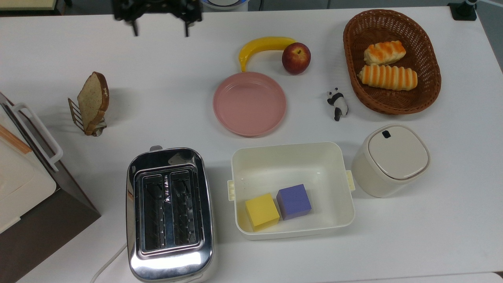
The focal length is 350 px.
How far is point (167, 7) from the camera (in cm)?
58.2
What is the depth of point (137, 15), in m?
0.597
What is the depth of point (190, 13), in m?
0.626
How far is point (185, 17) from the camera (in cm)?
61.6
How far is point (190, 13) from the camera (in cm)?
62.6
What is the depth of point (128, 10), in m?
0.614
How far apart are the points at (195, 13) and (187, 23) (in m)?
0.029
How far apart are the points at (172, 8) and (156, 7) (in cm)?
2.7
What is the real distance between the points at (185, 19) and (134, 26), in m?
0.094
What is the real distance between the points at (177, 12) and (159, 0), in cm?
5.6
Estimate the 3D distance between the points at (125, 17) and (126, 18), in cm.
0.4
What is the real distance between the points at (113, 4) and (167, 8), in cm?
8.7
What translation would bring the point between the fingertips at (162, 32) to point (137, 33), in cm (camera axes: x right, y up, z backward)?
-4.1, -0.8, 1.9
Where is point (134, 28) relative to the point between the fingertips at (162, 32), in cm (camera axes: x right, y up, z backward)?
-4.1, -0.4, 3.0
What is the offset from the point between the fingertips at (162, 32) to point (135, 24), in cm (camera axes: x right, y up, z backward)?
-3.9, 0.2, 3.4
